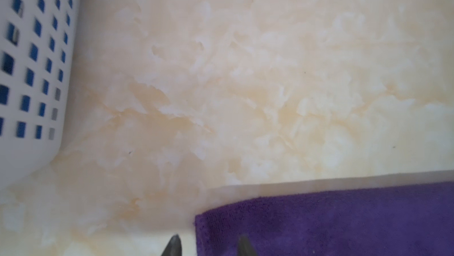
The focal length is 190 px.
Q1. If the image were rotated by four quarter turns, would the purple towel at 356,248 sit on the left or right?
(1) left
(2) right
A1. (2)

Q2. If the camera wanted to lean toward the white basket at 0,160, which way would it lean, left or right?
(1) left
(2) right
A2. (1)

